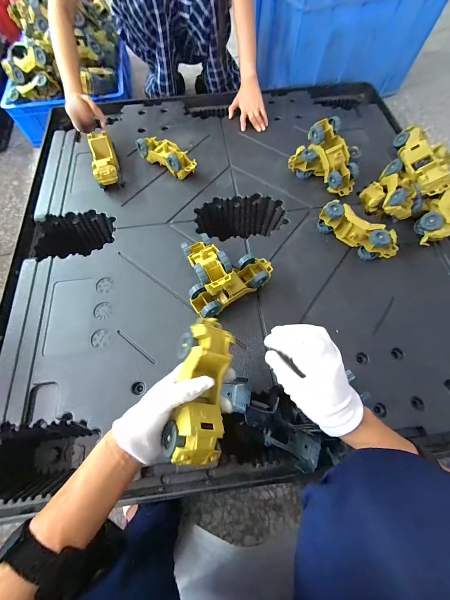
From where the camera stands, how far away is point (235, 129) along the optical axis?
73.4 cm

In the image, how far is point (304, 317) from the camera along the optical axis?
0.506 meters

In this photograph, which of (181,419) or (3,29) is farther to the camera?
(3,29)

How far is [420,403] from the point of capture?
1.419ft

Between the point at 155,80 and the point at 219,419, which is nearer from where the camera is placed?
the point at 219,419

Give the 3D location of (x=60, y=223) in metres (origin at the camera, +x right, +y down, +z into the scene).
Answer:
(-0.420, -0.195, 0.625)

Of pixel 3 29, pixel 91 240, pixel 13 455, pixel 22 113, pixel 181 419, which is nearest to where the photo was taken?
pixel 181 419

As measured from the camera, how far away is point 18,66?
75.0 cm

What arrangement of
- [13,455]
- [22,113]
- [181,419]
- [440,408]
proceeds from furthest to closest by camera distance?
[22,113] > [13,455] > [440,408] > [181,419]

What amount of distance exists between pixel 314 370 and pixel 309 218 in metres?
0.431

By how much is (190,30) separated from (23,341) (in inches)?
36.65

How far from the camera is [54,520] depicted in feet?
0.759

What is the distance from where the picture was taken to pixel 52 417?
0.438m

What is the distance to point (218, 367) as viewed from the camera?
32.1 cm

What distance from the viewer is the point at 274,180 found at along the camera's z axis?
0.663m

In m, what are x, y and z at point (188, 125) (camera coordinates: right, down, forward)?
(-0.110, -0.524, 0.739)

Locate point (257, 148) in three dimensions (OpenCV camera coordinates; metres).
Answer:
(0.095, -0.440, 0.711)

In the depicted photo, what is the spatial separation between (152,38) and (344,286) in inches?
35.01

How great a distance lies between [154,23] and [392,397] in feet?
3.535

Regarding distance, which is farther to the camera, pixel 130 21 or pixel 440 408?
pixel 130 21

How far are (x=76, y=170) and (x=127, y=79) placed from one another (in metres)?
0.630

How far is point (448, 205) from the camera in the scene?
0.499 m

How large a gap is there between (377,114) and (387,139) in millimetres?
109
